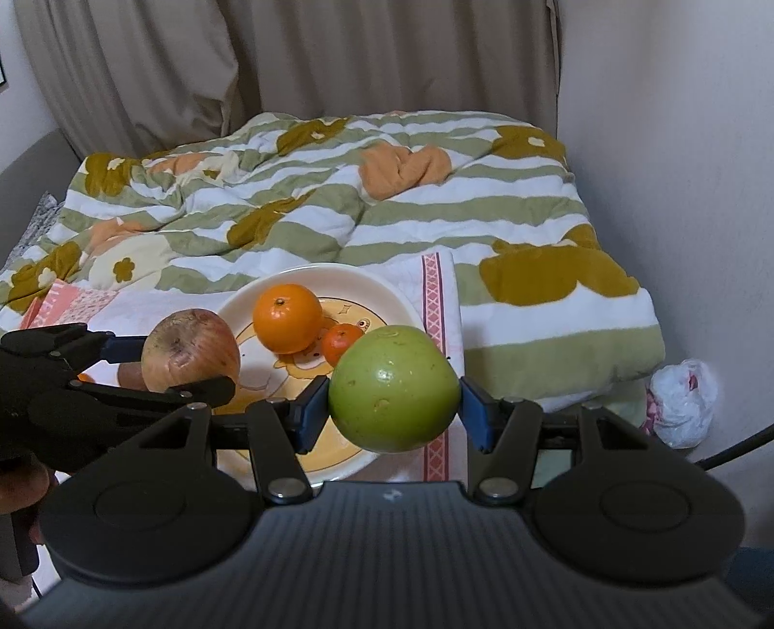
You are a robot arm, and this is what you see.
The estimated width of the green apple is 0.05 metres.
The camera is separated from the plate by 0.32 metres.
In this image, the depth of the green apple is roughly 0.12 metres.
